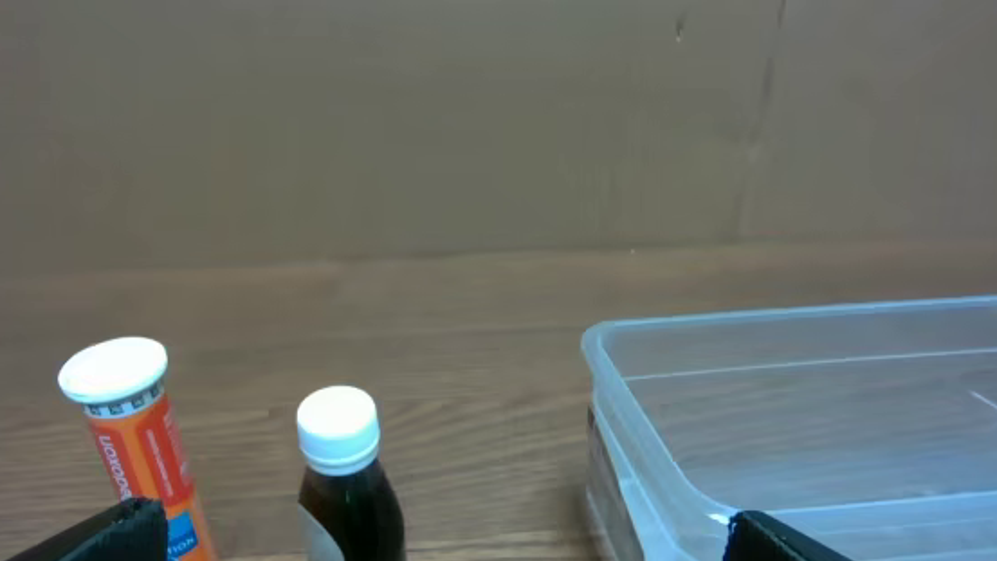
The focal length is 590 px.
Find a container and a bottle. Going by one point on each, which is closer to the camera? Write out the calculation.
Container: at (824, 415), depth ≈ 33.9 cm
Bottle: at (352, 513), depth ≈ 22.0 cm
Comparison: 22.0 < 33.9
Closer: bottle
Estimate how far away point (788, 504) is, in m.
0.315
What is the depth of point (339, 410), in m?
0.217
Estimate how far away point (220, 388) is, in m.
0.417
